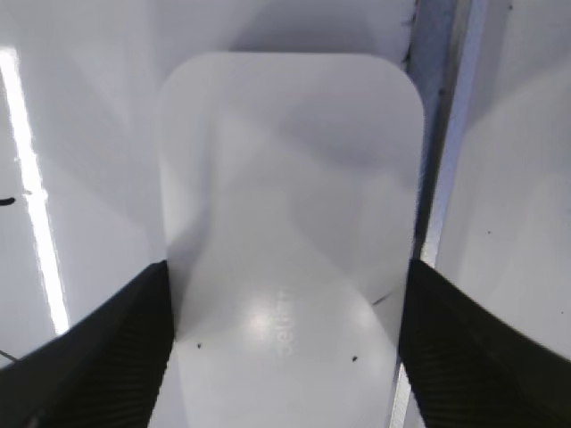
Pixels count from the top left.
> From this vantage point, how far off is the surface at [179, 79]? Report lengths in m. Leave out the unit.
0.092
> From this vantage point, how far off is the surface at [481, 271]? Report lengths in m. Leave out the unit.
0.150
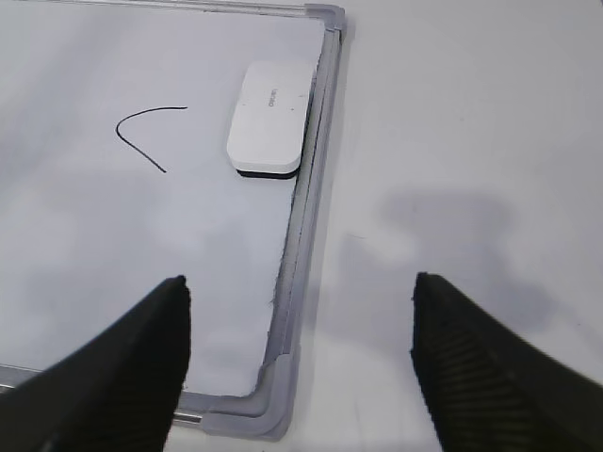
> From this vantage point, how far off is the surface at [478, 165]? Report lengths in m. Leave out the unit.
0.418
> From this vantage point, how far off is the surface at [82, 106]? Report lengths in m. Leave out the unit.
0.456
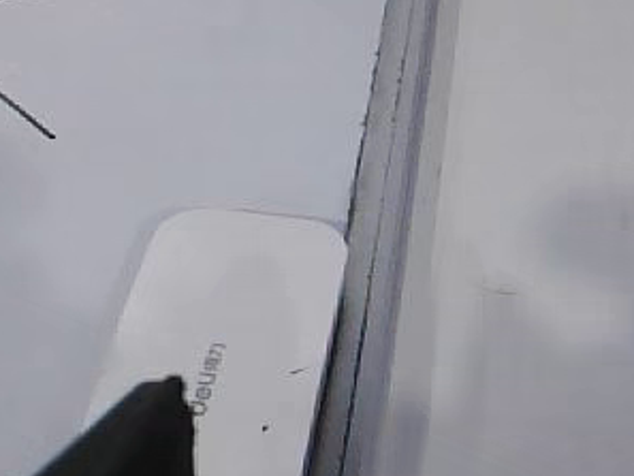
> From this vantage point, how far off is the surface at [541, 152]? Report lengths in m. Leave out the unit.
0.406
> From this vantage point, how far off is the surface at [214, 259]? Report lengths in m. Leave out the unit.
0.338
